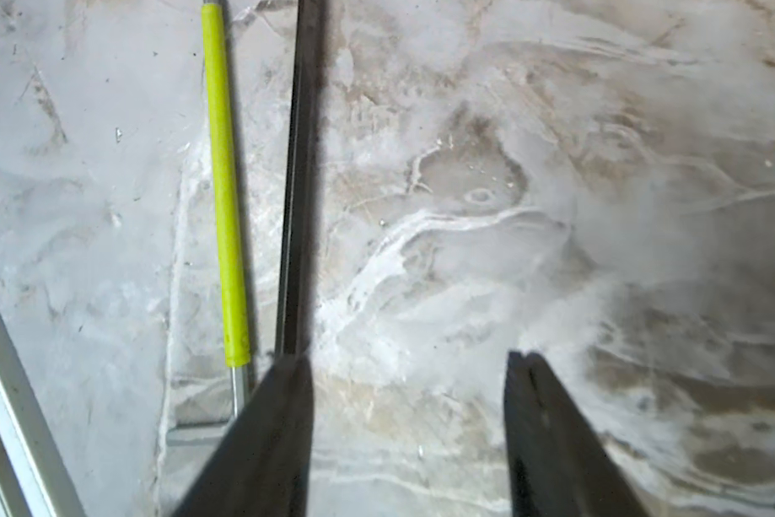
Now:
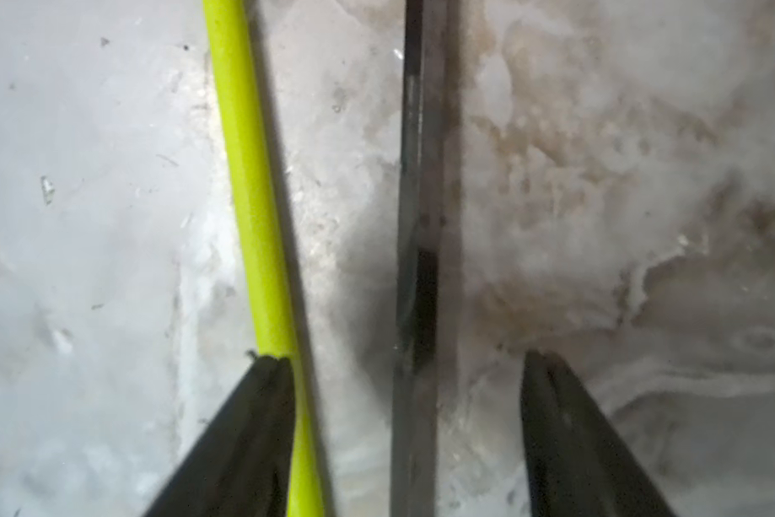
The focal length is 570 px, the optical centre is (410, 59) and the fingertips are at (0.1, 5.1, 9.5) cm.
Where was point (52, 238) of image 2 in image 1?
[117, 161]
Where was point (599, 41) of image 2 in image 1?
[396, 38]
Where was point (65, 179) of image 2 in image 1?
[127, 128]
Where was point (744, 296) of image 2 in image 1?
[471, 171]
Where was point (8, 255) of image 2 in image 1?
[94, 173]
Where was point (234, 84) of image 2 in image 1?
[214, 68]
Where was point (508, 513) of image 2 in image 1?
[347, 309]
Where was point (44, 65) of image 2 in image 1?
[124, 68]
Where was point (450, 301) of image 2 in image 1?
[319, 183]
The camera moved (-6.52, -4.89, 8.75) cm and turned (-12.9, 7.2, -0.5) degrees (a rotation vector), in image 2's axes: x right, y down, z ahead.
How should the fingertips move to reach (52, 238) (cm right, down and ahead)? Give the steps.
Same point in image 1: (117, 161)
Lens distortion: small
Without the rotation = (117, 161) rotated by (12.9, -7.2, 0.5) degrees = (24, 31)
Parallax in y = 31 - 238 = -207 px
Pixels from centre = 31 - 59 = -28 px
Depth = (focal length · move down - pixels from centre · move ahead) / parallax = (570 · (-4.89) - (-28) · 8.75) / (-207) = (-2787.3 - (-245)) / (-207) = -2542.3 / (-207) = 12.3 cm
Right of the camera ≈ -7.7 cm
Down from the camera ≈ 3.6 cm
Offset = (right, down, depth) - fingertips = (-7.7, 3.6, 12.3) - (0.1, 5.1, 9.5) = (-7.8, -1.5, 2.8) cm
Between the fingers? no
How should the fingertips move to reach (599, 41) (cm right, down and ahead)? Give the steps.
Same point in image 1: (396, 38)
Lens distortion: small
Without the rotation = (396, 38) rotated by (12.9, -7.2, 0.5) degrees = (322, -95)
Parallax in x = 322 - 599 = -277 px
Pixels from centre = 322 - 410 = -88 px
Depth = (focal length · move right - pixels from centre · move ahead) / parallax = (570 · (-6.52) - (-88) · 8.75) / (-277) = (-3716.4 - (-770)) / (-277) = -2946.4 / (-277) = 10.6 cm
Right of the camera = (x - centre x) · depth / focal length = (599 - 410) · 10.6 / 570 = 3.5 cm
Down from the camera = (y - centre y) · depth / focal length = (41 - 59) · 10.6 / 570 = -0.3 cm
Offset = (right, down, depth) - fingertips = (3.5, -0.3, 10.6) - (0.1, 5.1, 9.5) = (3.4, -5.4, 1.1) cm
Between the fingers? no
